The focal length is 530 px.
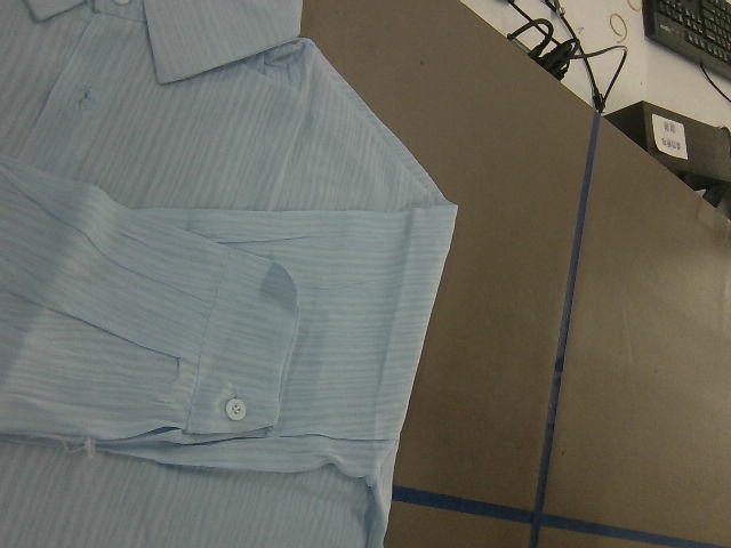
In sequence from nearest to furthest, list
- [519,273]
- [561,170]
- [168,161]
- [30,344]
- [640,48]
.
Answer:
[30,344] < [168,161] < [519,273] < [561,170] < [640,48]

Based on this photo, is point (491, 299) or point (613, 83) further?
point (613, 83)

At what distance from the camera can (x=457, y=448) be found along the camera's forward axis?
40.3 cm

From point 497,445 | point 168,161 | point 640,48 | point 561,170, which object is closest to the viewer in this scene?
point 168,161

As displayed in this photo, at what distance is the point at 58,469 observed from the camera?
0.260m

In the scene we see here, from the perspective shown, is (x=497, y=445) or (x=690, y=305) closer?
(x=497, y=445)

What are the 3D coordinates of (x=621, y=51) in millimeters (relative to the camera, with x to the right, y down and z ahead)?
(374, -330, 775)

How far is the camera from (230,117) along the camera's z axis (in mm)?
332

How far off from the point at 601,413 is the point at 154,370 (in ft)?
1.340

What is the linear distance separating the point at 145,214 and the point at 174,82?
8.3 cm

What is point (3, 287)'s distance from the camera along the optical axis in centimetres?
25.5

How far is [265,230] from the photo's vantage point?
33.3cm

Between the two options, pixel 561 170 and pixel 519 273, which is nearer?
pixel 519 273

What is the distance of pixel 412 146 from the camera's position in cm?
41.2

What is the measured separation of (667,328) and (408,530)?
0.391 metres

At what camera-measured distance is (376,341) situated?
365 mm

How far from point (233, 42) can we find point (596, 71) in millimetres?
585

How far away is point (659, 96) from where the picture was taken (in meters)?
0.820

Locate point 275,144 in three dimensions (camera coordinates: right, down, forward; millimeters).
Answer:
(-59, -87, 346)

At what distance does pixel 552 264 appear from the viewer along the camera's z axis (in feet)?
1.603

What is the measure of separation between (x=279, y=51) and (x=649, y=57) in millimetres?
705

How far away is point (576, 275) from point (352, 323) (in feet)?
0.845

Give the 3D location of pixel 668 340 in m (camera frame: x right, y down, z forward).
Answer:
(0.333, 0.070, 0.584)
